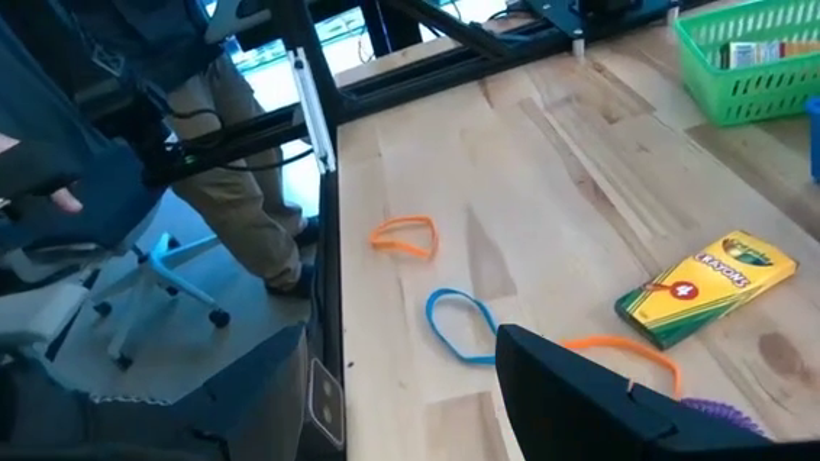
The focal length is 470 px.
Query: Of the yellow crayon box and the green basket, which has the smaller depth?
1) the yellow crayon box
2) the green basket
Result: 1)
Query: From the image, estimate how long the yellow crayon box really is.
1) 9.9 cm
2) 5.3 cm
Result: 1)
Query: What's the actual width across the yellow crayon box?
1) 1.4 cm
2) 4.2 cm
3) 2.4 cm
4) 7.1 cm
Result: 2)
